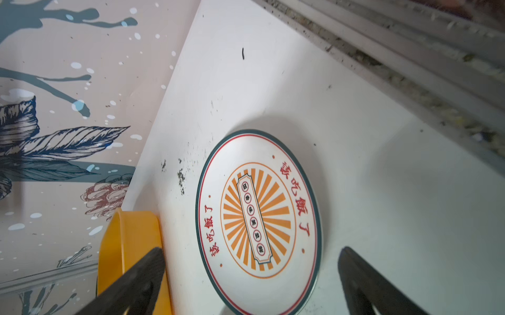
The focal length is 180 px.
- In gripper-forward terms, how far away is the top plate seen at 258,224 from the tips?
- About 7.9 centimeters
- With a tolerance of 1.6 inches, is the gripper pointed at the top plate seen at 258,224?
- No
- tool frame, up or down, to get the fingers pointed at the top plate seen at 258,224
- Down
